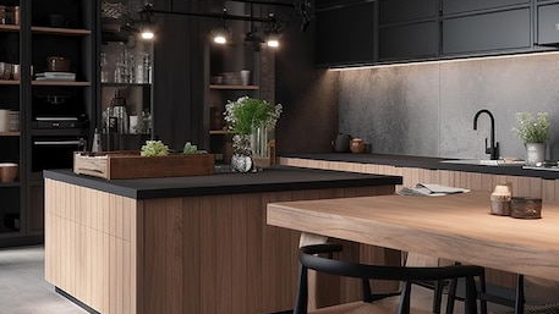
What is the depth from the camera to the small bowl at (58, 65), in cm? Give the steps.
Opposite edges: (46, 64), (70, 64)
Actual size parallel to the image plane ≈ 22.2 cm
Apparent size = 70 - 46 = 24 px
Focal length ≈ 780 px
Depth = focal length · actual size / apparent size = 780 · 22.2 / 24 = 721.5 cm
